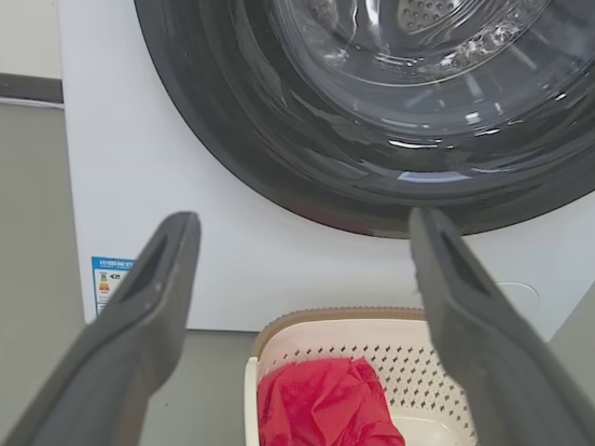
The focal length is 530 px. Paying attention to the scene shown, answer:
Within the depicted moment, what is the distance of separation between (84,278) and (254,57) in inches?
12.84

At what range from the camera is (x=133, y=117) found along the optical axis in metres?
0.453

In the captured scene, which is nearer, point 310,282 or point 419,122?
point 419,122

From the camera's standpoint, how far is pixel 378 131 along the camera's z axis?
47.9 cm

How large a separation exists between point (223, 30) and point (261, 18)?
3.3 centimetres

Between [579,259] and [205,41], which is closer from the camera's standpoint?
[205,41]

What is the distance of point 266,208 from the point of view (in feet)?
1.747

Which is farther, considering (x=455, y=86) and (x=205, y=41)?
(x=455, y=86)

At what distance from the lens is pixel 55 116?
0.974 meters

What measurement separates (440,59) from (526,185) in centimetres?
14.7

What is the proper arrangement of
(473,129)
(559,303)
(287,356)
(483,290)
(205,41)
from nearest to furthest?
(483,290) → (205,41) → (473,129) → (287,356) → (559,303)

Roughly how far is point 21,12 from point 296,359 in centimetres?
83.4

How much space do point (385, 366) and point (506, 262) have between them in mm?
182

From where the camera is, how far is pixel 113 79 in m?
0.427

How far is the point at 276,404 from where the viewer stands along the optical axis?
523mm

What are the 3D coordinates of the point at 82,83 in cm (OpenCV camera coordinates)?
(-18.0, -11.6, 42.7)

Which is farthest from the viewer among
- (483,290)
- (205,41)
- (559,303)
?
(559,303)

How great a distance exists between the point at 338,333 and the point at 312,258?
3.30 inches

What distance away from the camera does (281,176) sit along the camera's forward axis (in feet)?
1.567

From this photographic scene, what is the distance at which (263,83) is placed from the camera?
1.410 ft

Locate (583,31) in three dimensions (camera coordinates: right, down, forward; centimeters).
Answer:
(25.2, -16.7, 43.2)

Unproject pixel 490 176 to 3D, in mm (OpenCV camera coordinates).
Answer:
(183, -45, 491)

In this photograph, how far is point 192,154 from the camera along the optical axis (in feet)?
1.579
